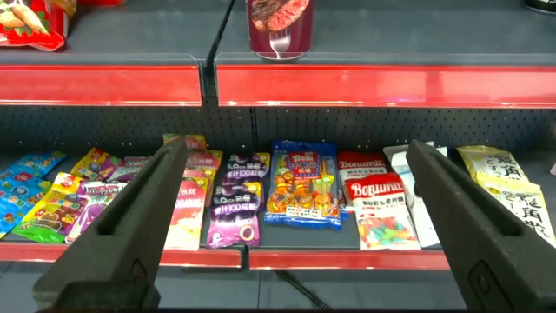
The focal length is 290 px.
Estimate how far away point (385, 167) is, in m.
0.706
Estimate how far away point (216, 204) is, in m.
0.655
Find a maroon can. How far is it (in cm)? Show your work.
Location: (281, 17)
Edges: (249, 29), (311, 29)
Apparent size = 311 - 249 = 62 px
True size ≈ 6.0 cm
Depth = focal length × true size / apparent size = 290 × 6.0 / 62 = 28.1 cm
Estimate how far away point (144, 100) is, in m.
0.299
